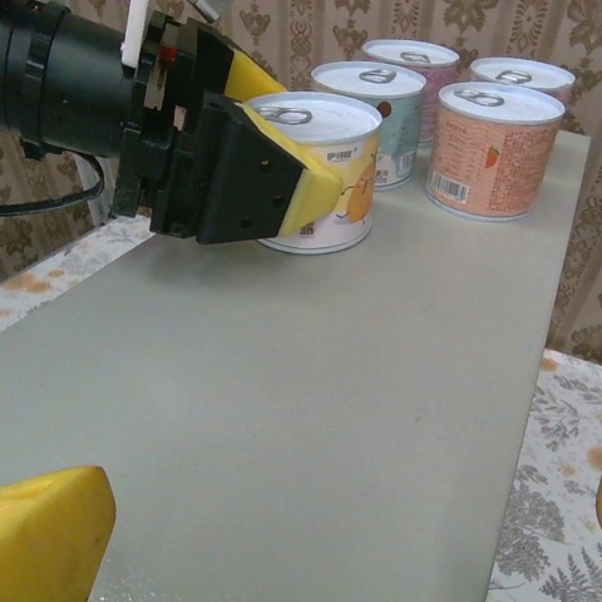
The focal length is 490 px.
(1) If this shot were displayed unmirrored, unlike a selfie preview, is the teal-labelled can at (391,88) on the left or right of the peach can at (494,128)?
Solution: Left.
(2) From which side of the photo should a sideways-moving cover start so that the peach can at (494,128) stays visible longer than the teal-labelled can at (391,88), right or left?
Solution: Left.
